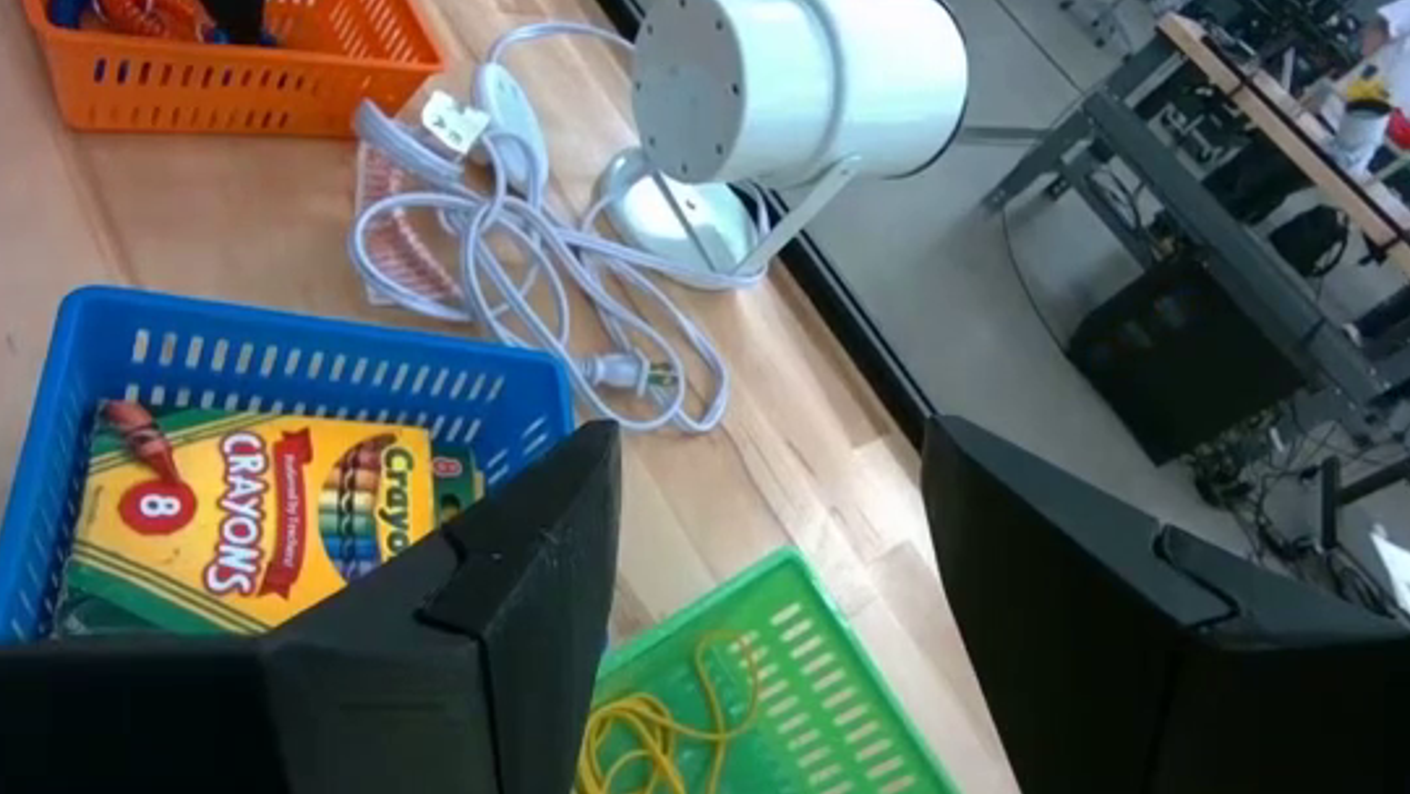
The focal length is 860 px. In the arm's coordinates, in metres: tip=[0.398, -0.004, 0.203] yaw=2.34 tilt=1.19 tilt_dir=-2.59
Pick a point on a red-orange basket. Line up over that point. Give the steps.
Red-orange basket: pixel (121, 66)
Going straight down, the gripper lands: below the image
Offset right in the image ≈ -0.170 m
Offset up in the image ≈ 0.220 m
Image right, in the arm's axes = (cos(yaw), sin(yaw)) = (cos(2.34), sin(2.34)) = (-0.696, 0.718)
Image up, in the arm's axes = (-sin(yaw), cos(yaw)) = (-0.718, -0.696)
Move = offset right * image right + offset up * image up = -0.170 * (-0.696, 0.718) + 0.220 * (-0.718, -0.696) = (-0.040, -0.275) m
Target = tip + move = (0.398, -0.004) + (-0.040, -0.275) = (0.358, -0.279) m
Length of the move = sqrt((-0.040)^2 + (-0.275)^2) = 0.278 m
Lined up before moving (within 0.02 m)? 0.278 >= 0.02, so no
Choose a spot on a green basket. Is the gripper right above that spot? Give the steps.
Green basket: pixel (834, 743)
Going straight down, the gripper lands: below the image
Offset right in the image ≈ 0.147 m
Offset up in the image ≈ 0.048 m
Image right, in the arm's axes = (cos(yaw), sin(yaw)) = (cos(2.34), sin(2.34)) = (-0.696, 0.718)
Image up, in the arm's axes = (-sin(yaw), cos(yaw)) = (-0.718, -0.696)
Move = offset right * image right + offset up * image up = 0.147 * (-0.696, 0.718) + 0.048 * (-0.718, -0.696) = (-0.137, 0.072) m
Target = tip + move = (0.398, -0.004) + (-0.137, 0.072) = (0.261, 0.068) m
Length of the move = sqrt((-0.137)^2 + 0.072^2) = 0.155 m
Lined up (within 0.02 m)? 0.155 >= 0.02, so no
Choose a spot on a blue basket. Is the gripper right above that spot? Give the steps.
Blue basket: pixel (150, 348)
Going straight down, the gripper lands: below the image
Offset right in the image ≈ -0.113 m
Offset up in the image ≈ 0.108 m
Image right, in the arm's axes = (cos(yaw), sin(yaw)) = (cos(2.34), sin(2.34)) = (-0.696, 0.718)
Image up, in the arm's axes = (-sin(yaw), cos(yaw)) = (-0.718, -0.696)
Move = offset right * image right + offset up * image up = -0.113 * (-0.696, 0.718) + 0.108 * (-0.718, -0.696) = (0.001, -0.156) m
Target = tip + move = (0.398, -0.004) + (0.001, -0.156) = (0.399, -0.160) m
Length of the move = sqrt(0.001^2 + (-0.156)^2) = 0.156 m
Lined up (within 0.02 m)? 0.156 >= 0.02, so no
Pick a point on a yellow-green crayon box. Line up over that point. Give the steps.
Yellow-green crayon box: pixel (249, 508)
Going straight down, the gripper lands: below the image
Offset right in the image ≈ -0.071 m
Offset up in the image ≈ 0.072 m
Image right, in the arm's axes = (cos(yaw), sin(yaw)) = (cos(2.34), sin(2.34)) = (-0.696, 0.718)
Image up, in the arm's axes = (-sin(yaw), cos(yaw)) = (-0.718, -0.696)
Move = offset right * image right + offset up * image up = -0.071 * (-0.696, 0.718) + 0.072 * (-0.718, -0.696) = (-0.002, -0.101) m
Target = tip + move = (0.398, -0.004) + (-0.002, -0.101) = (0.396, -0.105) m
Length of the move = sqrt((-0.002)^2 + (-0.101)^2) = 0.101 m
Lined up before moving (within 0.02 m)? 0.101 >= 0.02, so no
